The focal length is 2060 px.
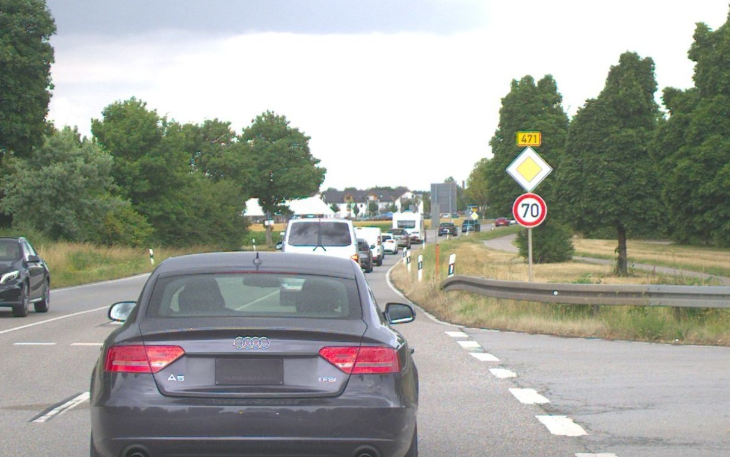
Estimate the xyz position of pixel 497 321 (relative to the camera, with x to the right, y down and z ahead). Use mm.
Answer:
(2181, 1514, 33869)

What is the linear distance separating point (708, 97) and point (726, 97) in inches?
29.1

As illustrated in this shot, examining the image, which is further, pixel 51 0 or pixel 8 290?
pixel 51 0

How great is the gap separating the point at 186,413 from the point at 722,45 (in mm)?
67014

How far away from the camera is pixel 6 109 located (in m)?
61.7

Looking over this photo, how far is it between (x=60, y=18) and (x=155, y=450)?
5365 centimetres

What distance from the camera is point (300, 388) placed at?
10.5m

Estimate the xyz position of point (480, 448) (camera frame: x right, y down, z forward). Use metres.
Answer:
(0.83, 1.56, 14.68)

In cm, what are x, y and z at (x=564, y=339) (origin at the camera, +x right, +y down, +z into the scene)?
(286, 158, 2949)

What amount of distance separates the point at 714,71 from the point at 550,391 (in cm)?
5690

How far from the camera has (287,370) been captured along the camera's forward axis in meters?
10.5

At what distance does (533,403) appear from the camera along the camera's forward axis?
18.8 meters

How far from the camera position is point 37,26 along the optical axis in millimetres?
62223

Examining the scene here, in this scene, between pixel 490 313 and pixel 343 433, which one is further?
pixel 490 313

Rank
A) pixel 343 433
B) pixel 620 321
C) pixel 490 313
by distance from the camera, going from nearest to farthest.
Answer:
pixel 343 433 < pixel 620 321 < pixel 490 313

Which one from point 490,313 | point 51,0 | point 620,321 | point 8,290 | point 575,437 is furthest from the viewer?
point 51,0

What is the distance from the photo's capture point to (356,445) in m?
10.4

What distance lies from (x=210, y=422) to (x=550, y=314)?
22.6 metres

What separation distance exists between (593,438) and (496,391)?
172 inches

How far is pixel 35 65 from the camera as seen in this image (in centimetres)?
6166

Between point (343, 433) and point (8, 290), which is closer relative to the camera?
point (343, 433)

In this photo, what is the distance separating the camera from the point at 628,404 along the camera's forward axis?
1853 centimetres

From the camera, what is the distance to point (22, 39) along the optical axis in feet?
202
